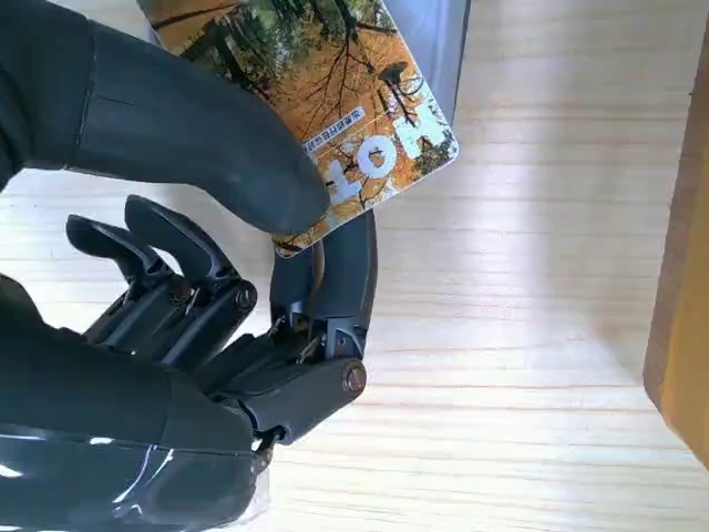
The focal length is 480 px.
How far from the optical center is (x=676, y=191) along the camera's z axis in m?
0.12

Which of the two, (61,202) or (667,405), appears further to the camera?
(61,202)

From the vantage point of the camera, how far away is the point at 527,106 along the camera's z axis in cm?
12.5

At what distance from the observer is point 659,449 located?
150 millimetres

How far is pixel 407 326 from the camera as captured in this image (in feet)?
0.50

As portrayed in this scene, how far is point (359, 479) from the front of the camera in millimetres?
177

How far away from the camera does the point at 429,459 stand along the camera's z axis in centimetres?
16.8

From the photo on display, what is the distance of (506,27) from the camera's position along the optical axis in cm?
12.0

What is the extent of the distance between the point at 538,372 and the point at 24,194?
0.605 ft

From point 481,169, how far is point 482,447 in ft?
0.30

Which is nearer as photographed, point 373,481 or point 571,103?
point 571,103

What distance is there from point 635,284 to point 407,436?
85 mm

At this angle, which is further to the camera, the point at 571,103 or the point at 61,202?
the point at 61,202

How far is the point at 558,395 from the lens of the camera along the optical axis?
150mm

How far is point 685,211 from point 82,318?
19.6cm

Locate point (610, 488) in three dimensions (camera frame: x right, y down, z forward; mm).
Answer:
(81, 71, 157)

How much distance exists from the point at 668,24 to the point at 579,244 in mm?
54

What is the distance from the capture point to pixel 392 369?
15.9 cm

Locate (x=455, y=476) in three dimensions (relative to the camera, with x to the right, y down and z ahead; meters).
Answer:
(0.035, 0.073, 0.168)

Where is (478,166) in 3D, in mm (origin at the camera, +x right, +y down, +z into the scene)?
(33, -27, 133)

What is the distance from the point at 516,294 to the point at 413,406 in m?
0.05
